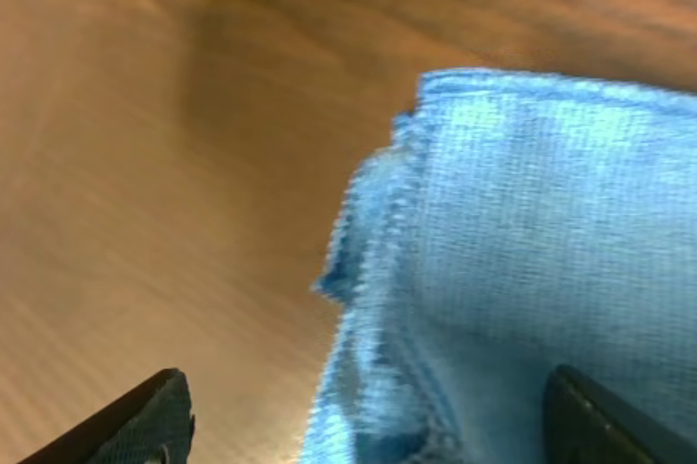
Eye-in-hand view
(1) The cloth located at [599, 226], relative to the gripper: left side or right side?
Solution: To reach the cloth located at [599, 226], the hand has to go right.
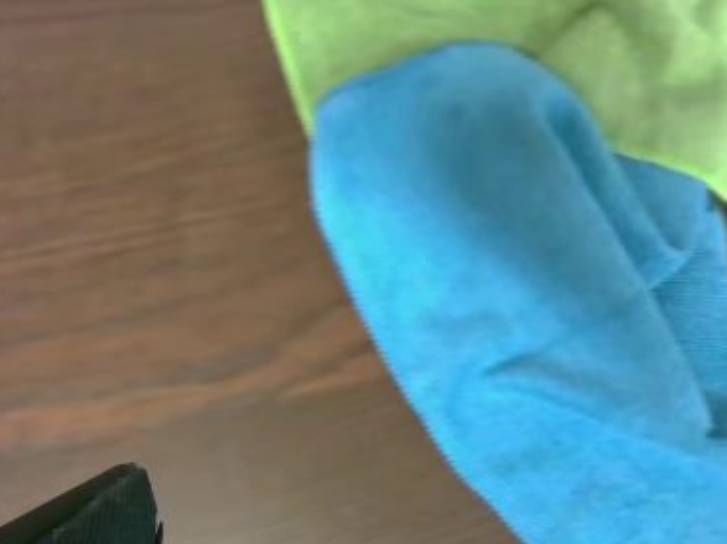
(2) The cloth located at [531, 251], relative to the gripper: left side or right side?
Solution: To reach the cloth located at [531, 251], the hand has to go right.
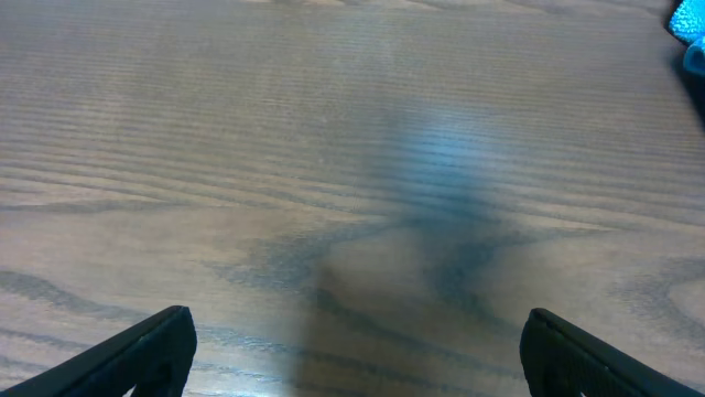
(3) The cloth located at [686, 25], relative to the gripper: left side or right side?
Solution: To reach the cloth located at [686, 25], the hand has to go right.
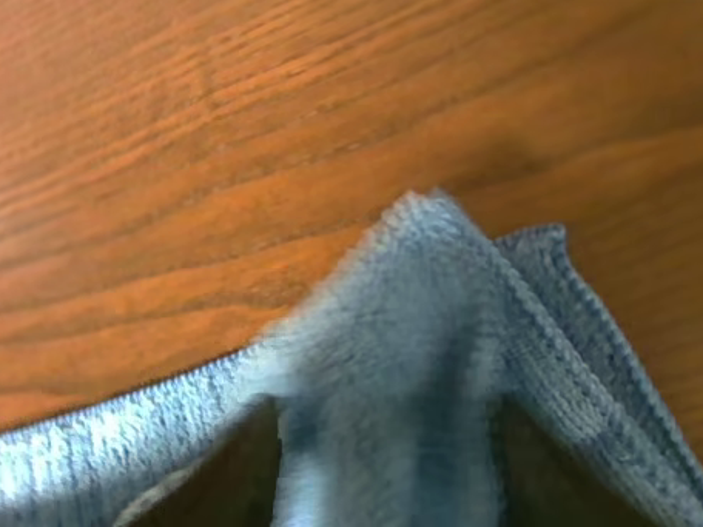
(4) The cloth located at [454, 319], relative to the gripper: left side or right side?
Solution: To reach the cloth located at [454, 319], the hand has to go right.
